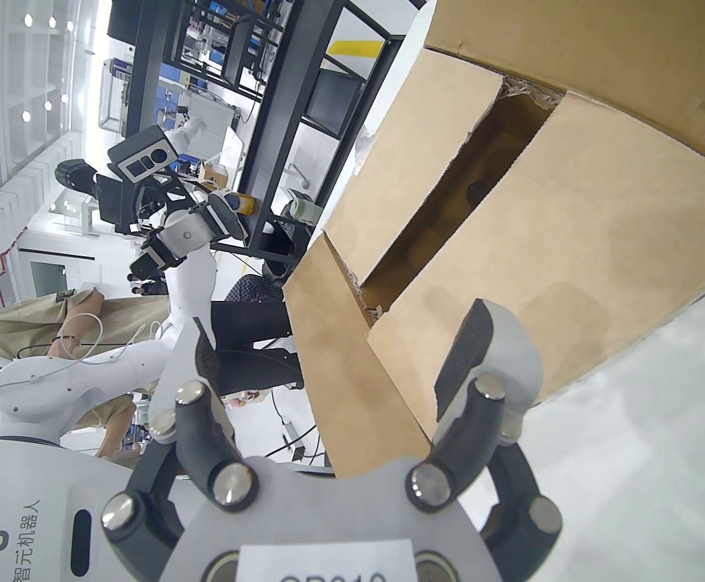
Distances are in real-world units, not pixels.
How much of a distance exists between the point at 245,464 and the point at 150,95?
79.7 cm

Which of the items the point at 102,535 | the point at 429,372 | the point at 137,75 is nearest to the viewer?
the point at 429,372

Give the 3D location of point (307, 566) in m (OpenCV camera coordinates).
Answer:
(-0.007, 0.051, 0.046)

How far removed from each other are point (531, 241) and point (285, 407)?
1674 mm

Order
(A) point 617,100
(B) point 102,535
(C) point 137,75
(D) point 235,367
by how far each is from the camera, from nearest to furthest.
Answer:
1. (A) point 617,100
2. (B) point 102,535
3. (C) point 137,75
4. (D) point 235,367

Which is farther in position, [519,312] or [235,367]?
[235,367]

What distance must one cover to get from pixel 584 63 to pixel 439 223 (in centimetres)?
23.7

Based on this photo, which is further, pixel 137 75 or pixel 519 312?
pixel 137 75

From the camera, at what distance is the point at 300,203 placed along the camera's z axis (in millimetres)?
1028

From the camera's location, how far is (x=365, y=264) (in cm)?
31.4

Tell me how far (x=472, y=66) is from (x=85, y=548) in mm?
626

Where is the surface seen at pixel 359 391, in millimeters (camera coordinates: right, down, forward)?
(15, 105, 269)

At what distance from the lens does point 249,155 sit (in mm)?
941

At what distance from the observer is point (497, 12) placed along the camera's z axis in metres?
0.177

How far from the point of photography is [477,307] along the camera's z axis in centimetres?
9.4

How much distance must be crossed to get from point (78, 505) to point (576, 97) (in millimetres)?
607

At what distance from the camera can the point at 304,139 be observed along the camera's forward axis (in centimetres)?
206.5

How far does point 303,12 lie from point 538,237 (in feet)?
3.324

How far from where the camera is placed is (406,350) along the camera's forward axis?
9.05 inches

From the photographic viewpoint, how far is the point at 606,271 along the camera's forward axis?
0.421ft

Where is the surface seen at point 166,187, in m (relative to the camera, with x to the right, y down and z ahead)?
(-0.236, -0.132, 0.347)

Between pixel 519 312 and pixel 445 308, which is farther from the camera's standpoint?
pixel 445 308

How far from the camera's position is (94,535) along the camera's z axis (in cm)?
28.5
